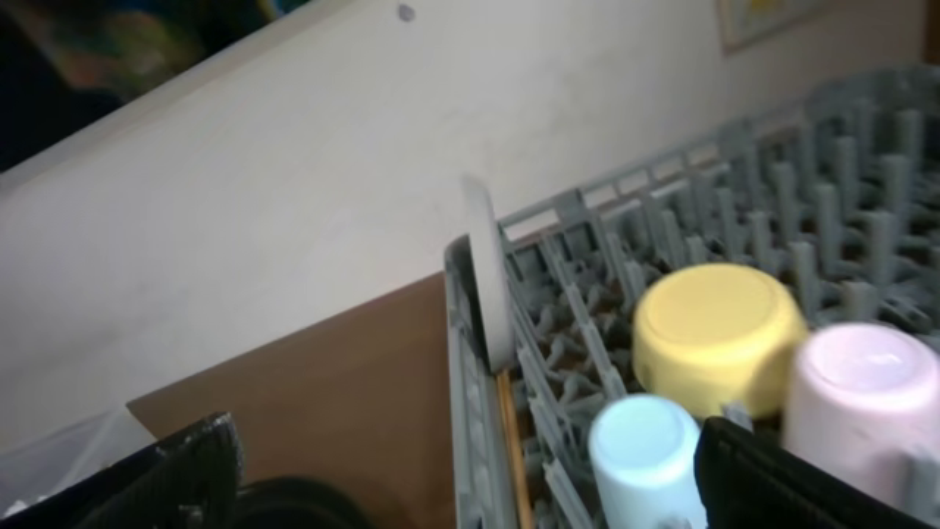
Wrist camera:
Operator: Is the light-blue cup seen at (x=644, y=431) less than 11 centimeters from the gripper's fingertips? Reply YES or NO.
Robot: NO
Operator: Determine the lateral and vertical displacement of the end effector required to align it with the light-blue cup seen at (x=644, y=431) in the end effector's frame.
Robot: 9.3 centimeters right, 11.3 centimeters down
